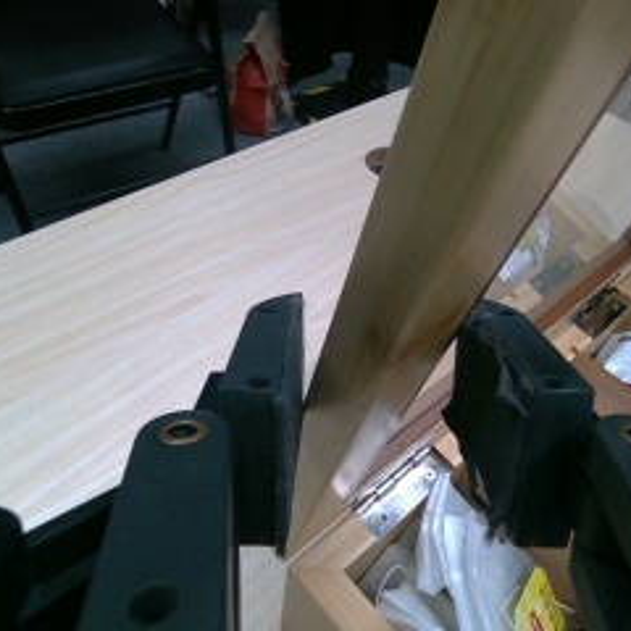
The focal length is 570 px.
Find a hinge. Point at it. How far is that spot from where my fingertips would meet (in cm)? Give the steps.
Where the fingertips would meet: pixel (382, 353), depth ≈ 11.4 cm
Hinge: pixel (390, 498), depth ≈ 19.0 cm
Ahead = object depth - fingertip depth = 19.0 - 11.4 = 7.6 cm
Right of the fingertips ≈ 0.9 cm
Down from the fingertips ≈ 5.3 cm
Total distance = sqrt(ahead^2 + right^2 + down^2) = sqrt(7.6^2 + 0.9^2 + 5.3^2) = 9.3 cm
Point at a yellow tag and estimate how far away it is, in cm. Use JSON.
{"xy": [545, 603], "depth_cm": 18.5}
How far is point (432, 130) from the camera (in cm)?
6.2
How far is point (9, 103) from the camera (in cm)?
88.4
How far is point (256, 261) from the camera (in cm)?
37.1
